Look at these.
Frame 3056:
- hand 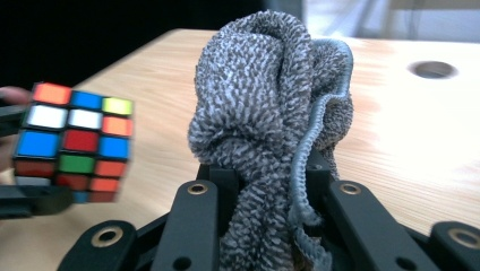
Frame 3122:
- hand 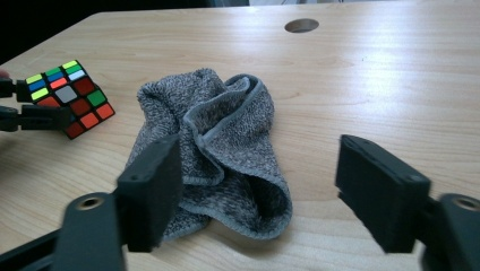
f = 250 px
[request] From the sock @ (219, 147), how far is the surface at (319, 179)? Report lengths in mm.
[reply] 81
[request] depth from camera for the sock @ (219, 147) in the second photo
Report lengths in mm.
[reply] 161
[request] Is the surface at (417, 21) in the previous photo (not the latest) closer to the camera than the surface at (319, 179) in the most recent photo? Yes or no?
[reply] No
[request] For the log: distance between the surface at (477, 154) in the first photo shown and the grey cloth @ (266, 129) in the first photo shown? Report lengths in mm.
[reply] 243
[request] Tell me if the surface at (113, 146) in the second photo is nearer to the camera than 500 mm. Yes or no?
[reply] Yes
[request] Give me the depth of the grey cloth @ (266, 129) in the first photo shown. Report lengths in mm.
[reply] 79
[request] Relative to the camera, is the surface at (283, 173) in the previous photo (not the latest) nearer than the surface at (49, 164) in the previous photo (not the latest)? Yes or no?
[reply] Yes
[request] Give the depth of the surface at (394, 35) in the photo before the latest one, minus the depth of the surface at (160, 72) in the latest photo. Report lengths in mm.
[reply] 1038
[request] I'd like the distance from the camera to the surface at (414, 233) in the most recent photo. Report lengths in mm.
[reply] 70
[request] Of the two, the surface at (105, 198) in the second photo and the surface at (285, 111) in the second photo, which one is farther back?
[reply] surface at (285, 111) in the second photo
